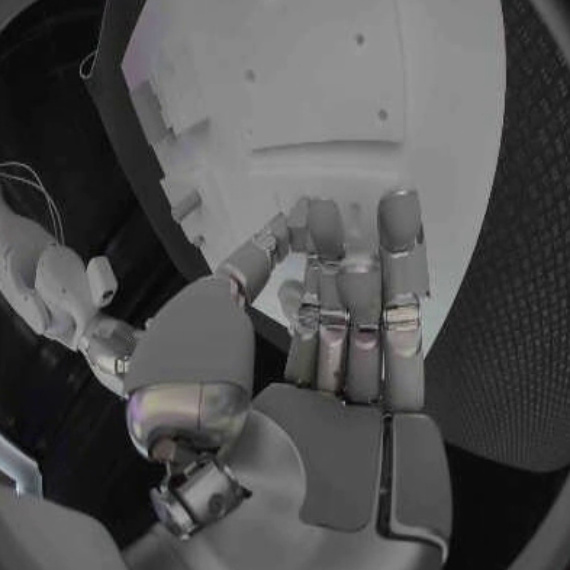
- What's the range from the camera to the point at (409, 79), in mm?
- The picture puts the point at (409, 79) at a depth of 60 millimetres.
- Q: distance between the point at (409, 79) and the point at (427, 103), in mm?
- The Euclidean distance from the point at (409, 79) to the point at (427, 103) measures 12 millimetres.
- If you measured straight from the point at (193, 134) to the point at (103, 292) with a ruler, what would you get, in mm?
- distance from the point at (193, 134) to the point at (103, 292) is roughly 202 millimetres
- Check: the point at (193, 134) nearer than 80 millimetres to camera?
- Nope
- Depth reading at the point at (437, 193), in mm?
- Relative to the camera, the point at (437, 193) sits at a depth of 84 millimetres.
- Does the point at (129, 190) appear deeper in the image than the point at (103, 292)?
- Yep
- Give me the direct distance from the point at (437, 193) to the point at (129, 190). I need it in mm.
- A straight line from the point at (437, 193) to the point at (129, 190) would be 1291 millimetres long.
